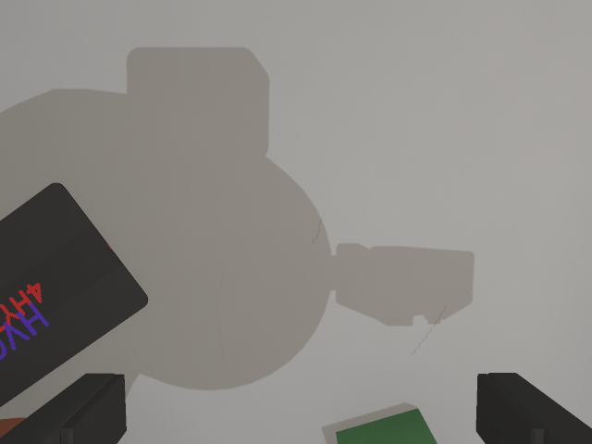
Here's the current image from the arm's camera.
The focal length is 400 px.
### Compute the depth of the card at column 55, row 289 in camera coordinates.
14 centimetres.

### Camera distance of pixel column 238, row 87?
14 centimetres.

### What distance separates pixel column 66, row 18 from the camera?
13 centimetres.

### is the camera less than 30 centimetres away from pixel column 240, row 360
Yes.

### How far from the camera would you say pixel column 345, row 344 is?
15 centimetres.

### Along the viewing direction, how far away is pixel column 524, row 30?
13 centimetres.

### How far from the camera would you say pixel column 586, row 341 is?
15 centimetres.

